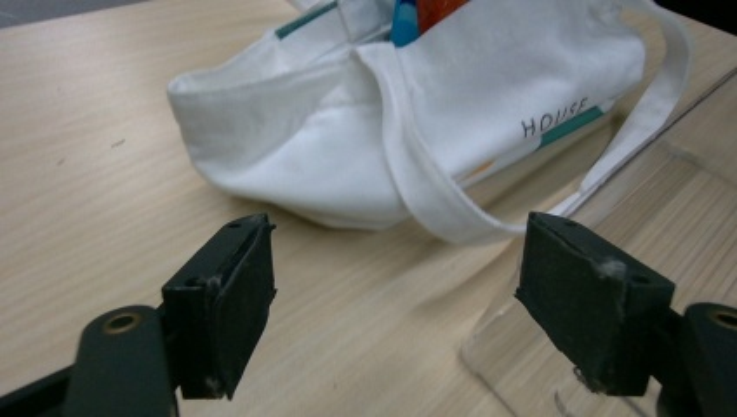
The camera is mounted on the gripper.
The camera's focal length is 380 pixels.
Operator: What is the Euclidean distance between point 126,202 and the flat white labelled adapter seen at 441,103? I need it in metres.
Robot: I can't spot any flat white labelled adapter.
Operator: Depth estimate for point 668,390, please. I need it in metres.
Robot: about 0.061 m
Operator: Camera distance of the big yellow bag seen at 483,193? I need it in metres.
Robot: I'd need a view that shows the big yellow bag, and this one doesn't.
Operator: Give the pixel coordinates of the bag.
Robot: 348,112
